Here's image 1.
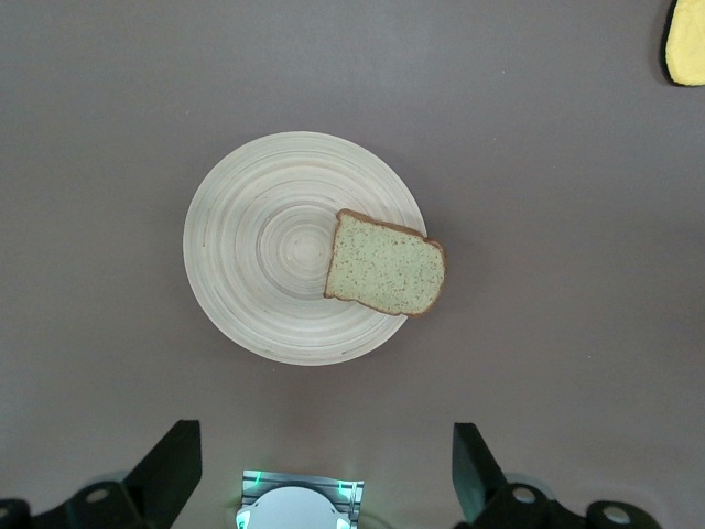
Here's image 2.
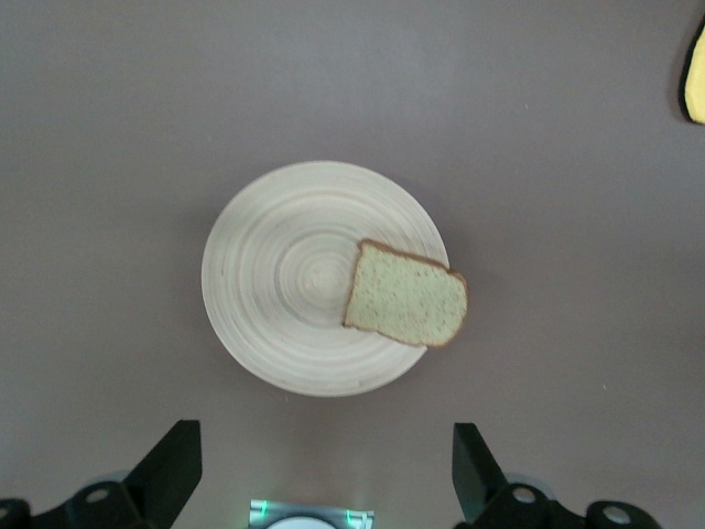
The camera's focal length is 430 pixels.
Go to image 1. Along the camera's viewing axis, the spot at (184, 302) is 0.588m out.
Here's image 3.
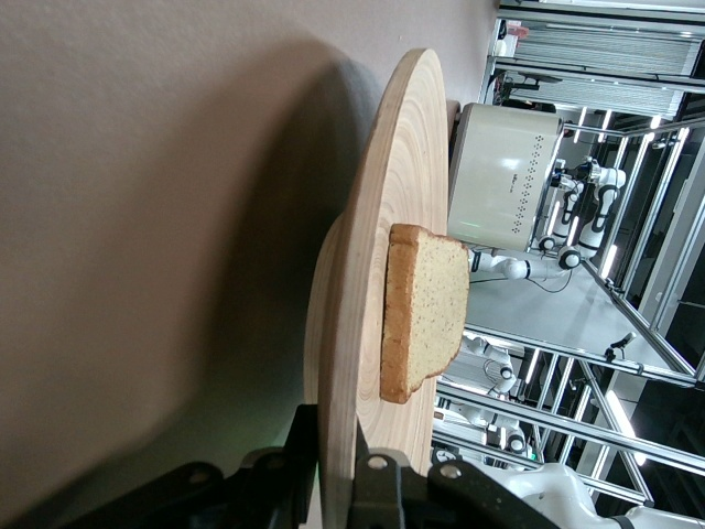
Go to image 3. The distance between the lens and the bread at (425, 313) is 0.196m.
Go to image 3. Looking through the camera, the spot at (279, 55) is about 0.143m away.
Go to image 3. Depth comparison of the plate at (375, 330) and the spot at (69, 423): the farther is the plate at (375, 330).
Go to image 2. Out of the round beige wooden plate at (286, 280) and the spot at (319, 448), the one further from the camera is the spot at (319, 448).
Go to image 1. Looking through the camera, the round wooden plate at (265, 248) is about 0.550m away.
